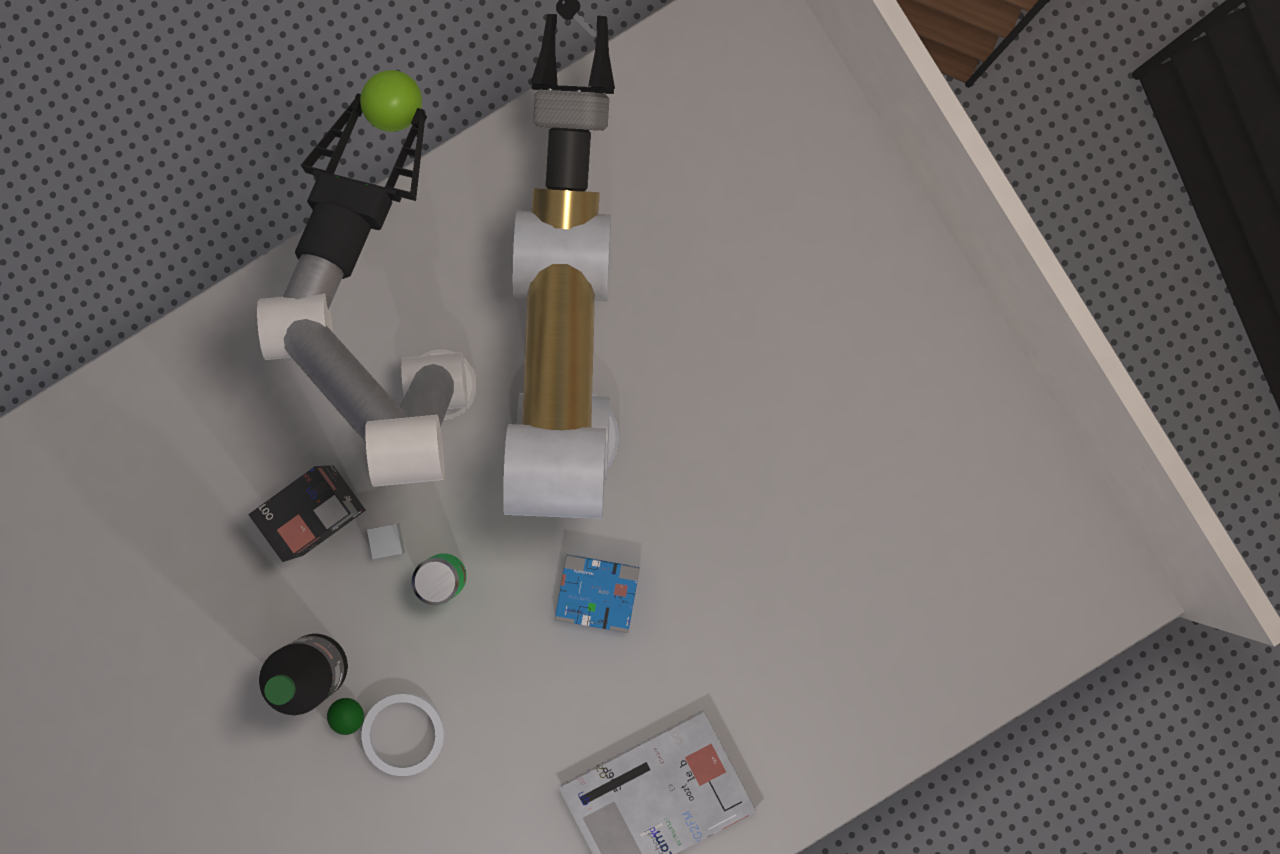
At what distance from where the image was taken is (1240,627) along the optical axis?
2706 millimetres

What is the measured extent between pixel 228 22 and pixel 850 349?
1.171 metres

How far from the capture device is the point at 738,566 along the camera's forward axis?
117.55 inches

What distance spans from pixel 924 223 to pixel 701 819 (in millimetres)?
739

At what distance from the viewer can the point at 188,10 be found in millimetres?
3652

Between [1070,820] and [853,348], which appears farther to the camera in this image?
[1070,820]

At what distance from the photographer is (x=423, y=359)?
9.362 ft

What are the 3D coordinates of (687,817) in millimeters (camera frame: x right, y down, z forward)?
(55, 451, 2955)

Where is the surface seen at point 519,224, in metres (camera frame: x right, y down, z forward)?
(-0.127, -0.213, 2.695)

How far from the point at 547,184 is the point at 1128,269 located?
122.7cm

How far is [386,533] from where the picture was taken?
9.683 feet

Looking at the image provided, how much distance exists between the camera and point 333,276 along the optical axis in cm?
258.7

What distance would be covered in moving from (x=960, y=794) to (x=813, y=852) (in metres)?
0.225

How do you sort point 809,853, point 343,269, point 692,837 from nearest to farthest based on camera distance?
point 343,269
point 692,837
point 809,853

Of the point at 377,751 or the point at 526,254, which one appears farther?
the point at 377,751

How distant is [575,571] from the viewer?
2.958 m

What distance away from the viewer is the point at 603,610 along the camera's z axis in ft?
9.703
